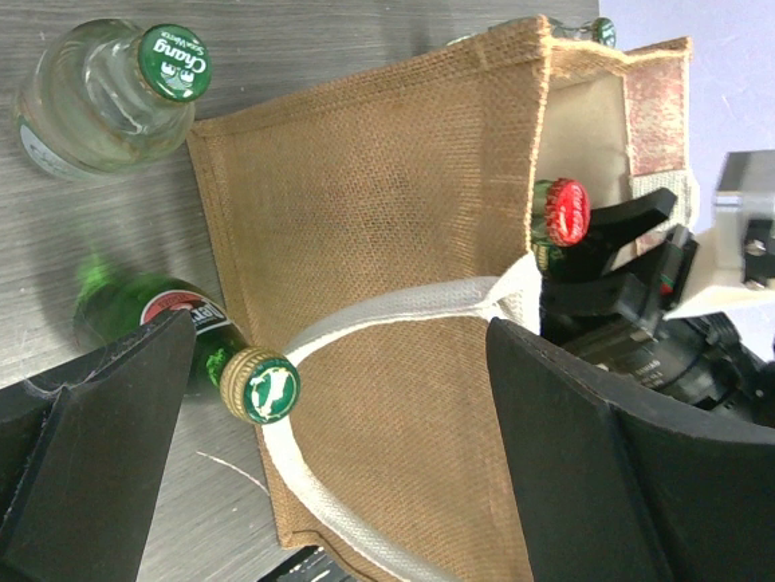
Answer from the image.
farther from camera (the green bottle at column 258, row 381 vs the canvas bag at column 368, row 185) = canvas bag
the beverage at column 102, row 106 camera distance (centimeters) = 20
